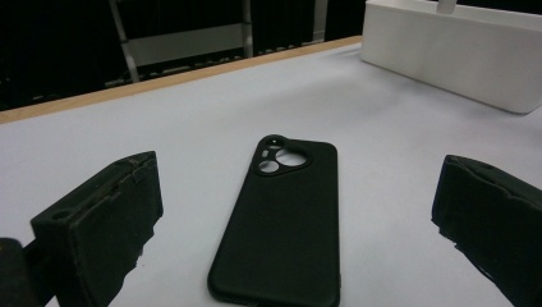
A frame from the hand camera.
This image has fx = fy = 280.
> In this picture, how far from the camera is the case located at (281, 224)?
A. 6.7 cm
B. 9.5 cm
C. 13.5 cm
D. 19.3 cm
D
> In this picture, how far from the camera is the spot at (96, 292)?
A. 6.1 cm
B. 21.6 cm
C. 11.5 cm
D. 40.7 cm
A
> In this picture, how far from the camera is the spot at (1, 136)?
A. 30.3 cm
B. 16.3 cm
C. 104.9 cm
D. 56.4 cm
A
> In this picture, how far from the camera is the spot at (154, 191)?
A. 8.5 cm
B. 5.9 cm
A
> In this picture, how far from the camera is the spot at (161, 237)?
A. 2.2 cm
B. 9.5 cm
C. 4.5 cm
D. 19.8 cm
D
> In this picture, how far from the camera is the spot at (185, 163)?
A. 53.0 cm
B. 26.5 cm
B
